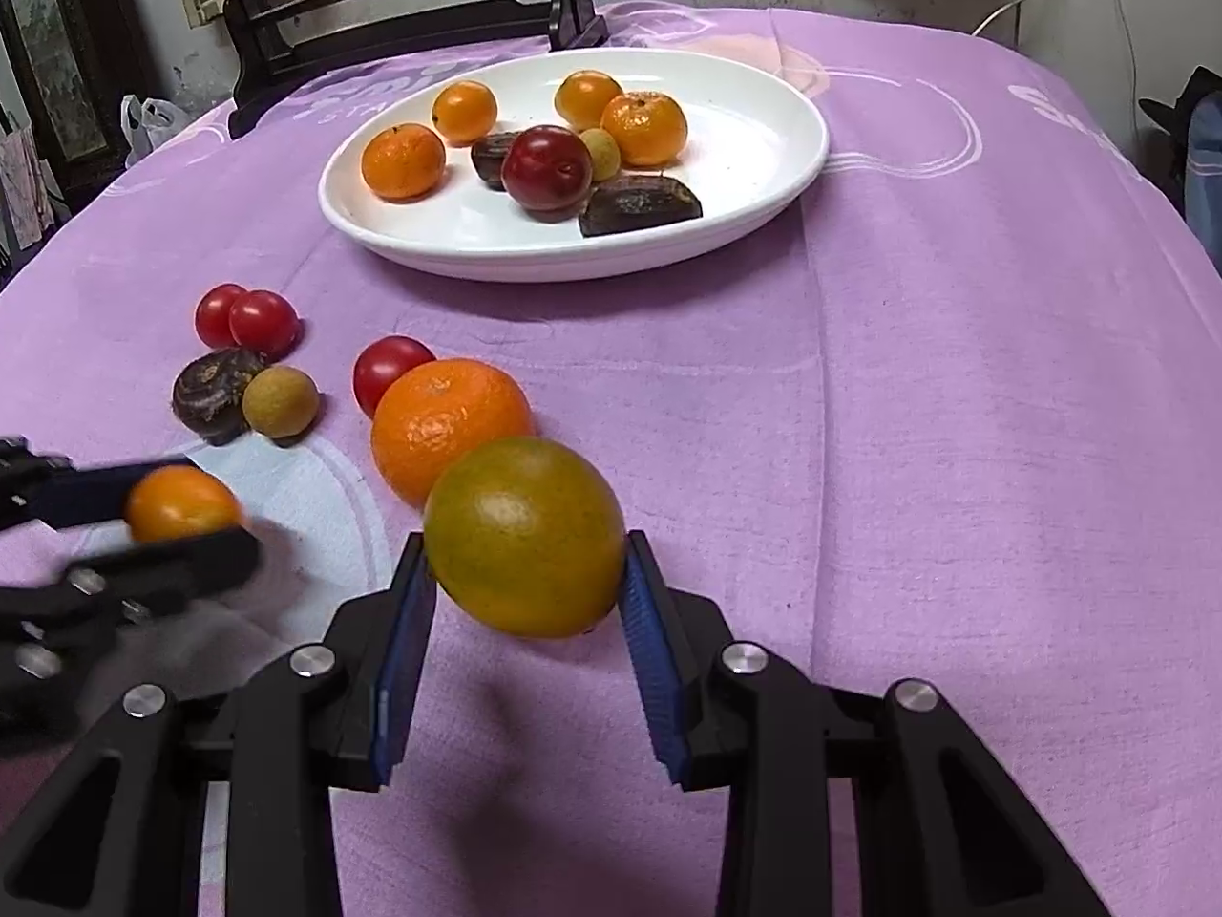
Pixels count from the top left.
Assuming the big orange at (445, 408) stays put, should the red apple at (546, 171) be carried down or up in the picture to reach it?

down

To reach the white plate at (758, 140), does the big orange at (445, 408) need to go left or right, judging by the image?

right

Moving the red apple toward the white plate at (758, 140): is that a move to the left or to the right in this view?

right

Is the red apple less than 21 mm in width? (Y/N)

N

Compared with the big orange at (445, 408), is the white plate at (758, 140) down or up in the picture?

up

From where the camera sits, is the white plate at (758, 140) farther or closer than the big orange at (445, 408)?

farther

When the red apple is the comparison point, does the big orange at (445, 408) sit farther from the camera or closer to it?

closer

